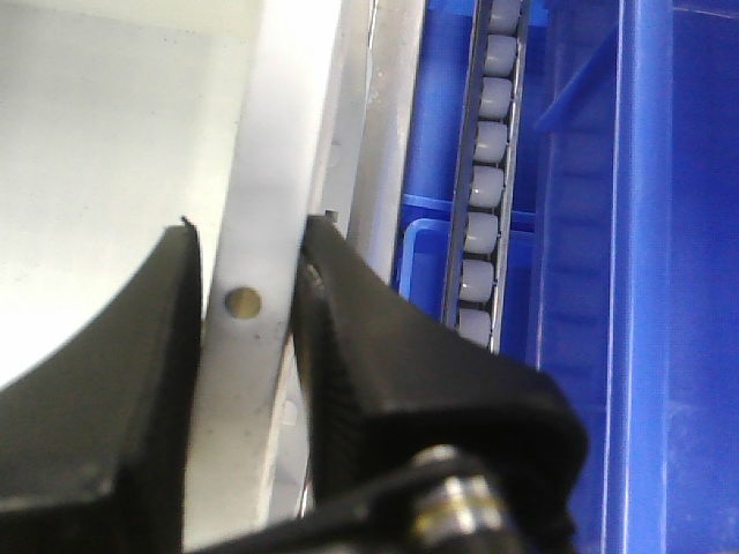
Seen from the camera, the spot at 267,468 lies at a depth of 0.11 metres.
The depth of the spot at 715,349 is 0.33 metres.
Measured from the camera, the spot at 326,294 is 0.09 metres away.
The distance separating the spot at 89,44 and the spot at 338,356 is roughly 0.29 metres.
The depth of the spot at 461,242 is 0.40 metres.
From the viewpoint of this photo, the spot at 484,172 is 0.40 metres away.
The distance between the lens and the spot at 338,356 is 0.07 metres.
